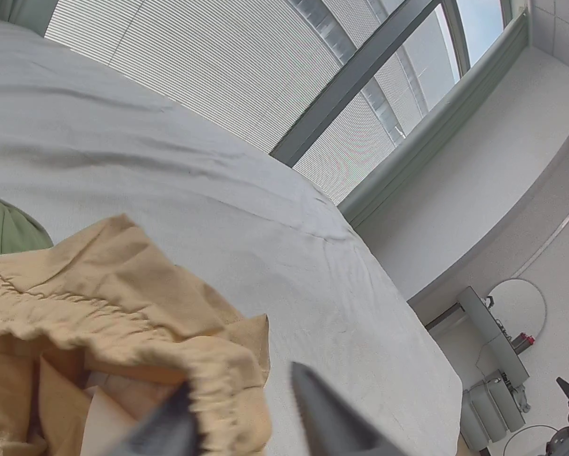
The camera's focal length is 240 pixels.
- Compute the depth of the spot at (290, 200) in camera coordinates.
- About 2.9 feet.
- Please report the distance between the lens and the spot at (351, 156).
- I'd estimate 5.7 feet.
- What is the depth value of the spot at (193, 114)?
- Maybe 2.9 feet.
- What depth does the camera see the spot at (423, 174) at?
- Around 6.6 feet.
